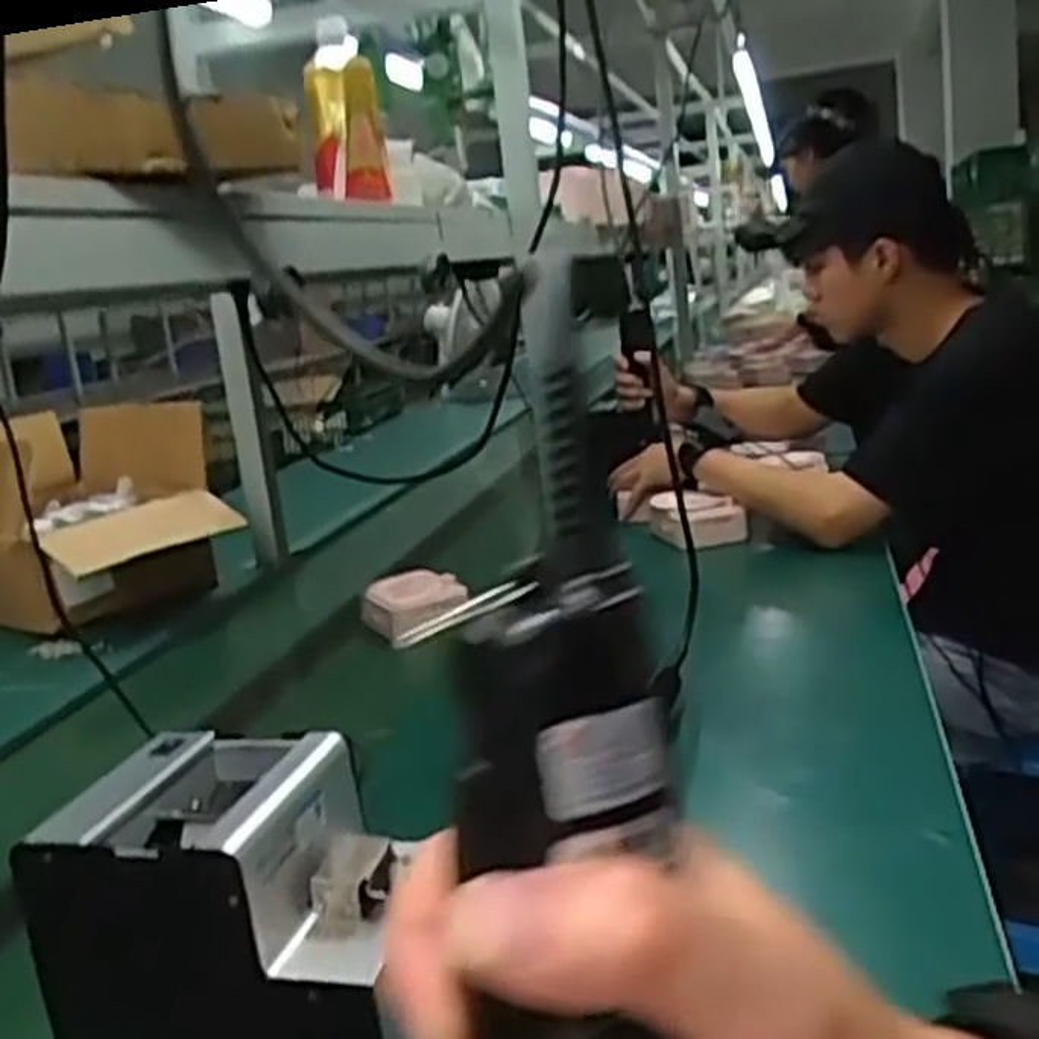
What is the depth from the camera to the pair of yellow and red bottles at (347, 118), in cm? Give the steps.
Edge pixels: (355, 55), (373, 201)
Real size across the view ≈ 14.3 cm
Apparent size = sqrt((373 - 355)^2 + (201 - 55)^2) = 147 px
Focal length ≈ 1110 px
Depth = focal length * real size / apparent size = 1110 * 14.3 / 147 = 108.0 cm
